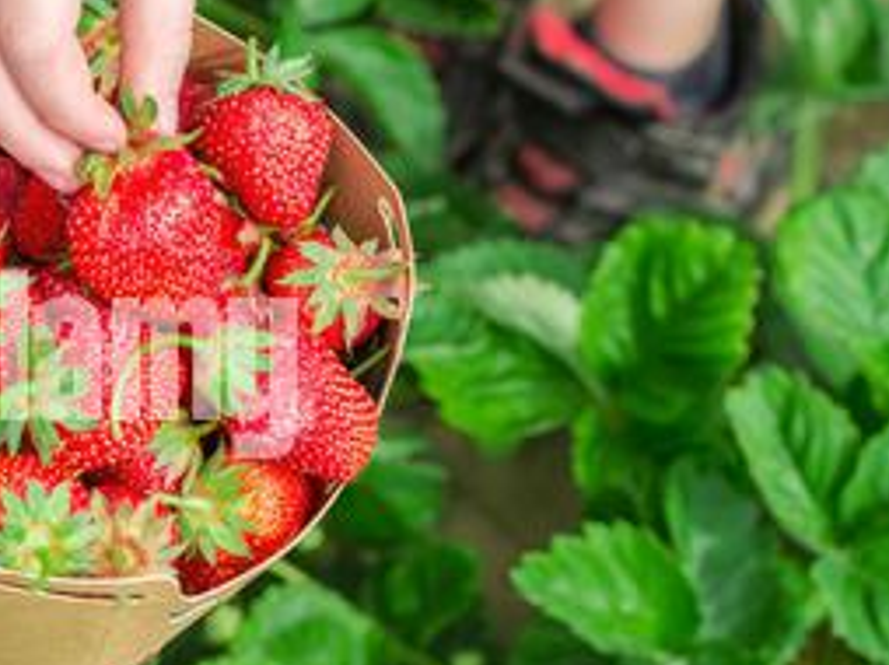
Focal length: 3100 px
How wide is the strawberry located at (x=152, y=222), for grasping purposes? 36 mm
